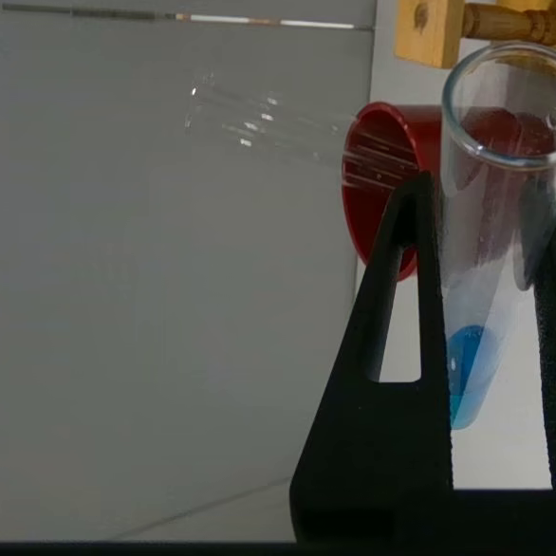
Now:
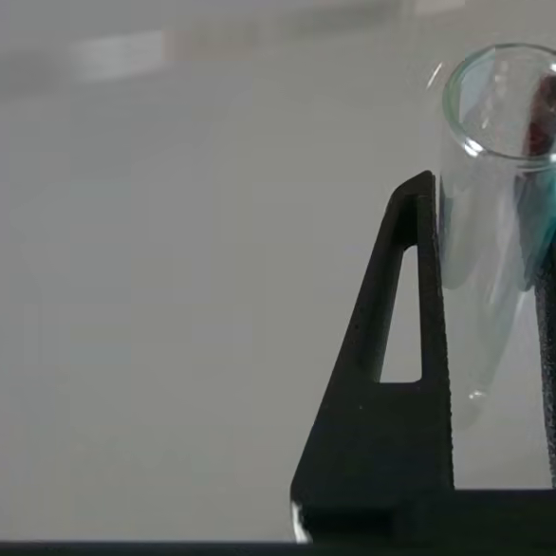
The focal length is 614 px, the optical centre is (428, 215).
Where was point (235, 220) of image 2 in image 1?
out of view
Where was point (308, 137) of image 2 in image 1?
[52, 132]
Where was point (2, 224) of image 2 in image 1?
out of view
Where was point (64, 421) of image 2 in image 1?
out of view
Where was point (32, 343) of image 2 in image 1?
out of view
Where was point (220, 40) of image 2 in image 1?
out of view
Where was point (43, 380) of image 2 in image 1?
out of view
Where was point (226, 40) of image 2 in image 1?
out of view
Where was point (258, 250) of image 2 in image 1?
out of view
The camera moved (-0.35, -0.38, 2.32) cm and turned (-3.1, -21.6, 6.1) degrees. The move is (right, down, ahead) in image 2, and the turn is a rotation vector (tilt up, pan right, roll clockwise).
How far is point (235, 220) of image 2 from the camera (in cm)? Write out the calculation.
In image 1: out of view, so can't triangulate
Estimated depth ≈ 40.1 cm
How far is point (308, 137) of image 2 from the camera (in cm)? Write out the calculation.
In image 1: (52, 132)
Lens distortion: small
With the camera's turn undone = (52, 132) rotated by (3.1, 21.6, -6.1) degrees = (312, 135)
Shift in x = 312 - 308 = 4 px, too small to triangulate
Estimated depth ≈ 39.6 cm
